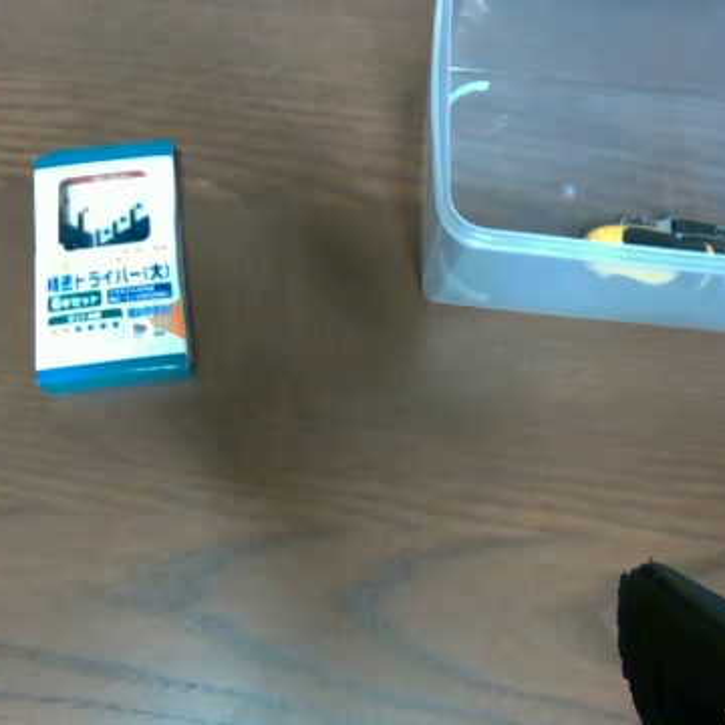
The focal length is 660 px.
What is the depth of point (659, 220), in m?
0.379
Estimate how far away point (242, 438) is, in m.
0.336
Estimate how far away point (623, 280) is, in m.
0.292
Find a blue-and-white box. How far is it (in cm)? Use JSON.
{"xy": [111, 325], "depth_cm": 33.1}
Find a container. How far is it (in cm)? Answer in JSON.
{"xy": [721, 111], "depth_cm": 40.5}
